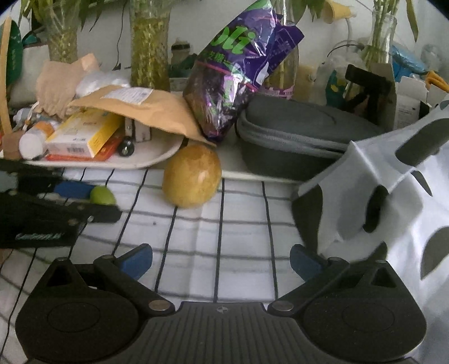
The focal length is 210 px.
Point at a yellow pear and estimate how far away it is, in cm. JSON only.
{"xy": [192, 173], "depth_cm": 18.4}
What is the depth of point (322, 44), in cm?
61.9
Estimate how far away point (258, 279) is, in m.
0.157
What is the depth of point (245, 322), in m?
0.049
